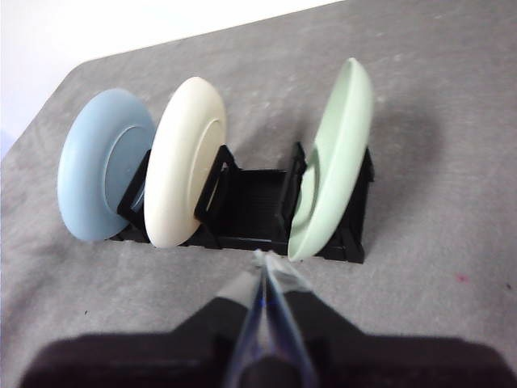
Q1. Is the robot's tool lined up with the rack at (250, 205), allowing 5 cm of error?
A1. No

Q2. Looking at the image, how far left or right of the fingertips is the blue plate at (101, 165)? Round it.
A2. Left: 18 cm

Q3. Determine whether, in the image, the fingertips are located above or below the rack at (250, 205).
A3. Below

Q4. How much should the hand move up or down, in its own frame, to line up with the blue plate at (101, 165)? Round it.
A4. Down: 5 cm

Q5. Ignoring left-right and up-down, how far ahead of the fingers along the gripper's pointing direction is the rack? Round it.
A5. 33 cm

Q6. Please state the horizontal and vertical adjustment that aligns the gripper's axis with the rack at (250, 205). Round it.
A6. Left: 2 cm, down: 12 cm

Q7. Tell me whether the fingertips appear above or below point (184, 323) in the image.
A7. Above

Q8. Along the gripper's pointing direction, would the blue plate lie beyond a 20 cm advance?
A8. Yes

